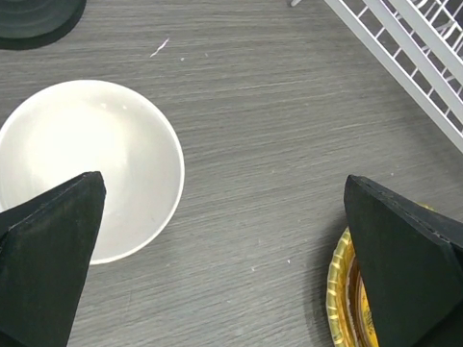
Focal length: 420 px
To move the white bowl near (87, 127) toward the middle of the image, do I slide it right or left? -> Right.
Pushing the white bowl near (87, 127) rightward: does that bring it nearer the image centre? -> Yes.
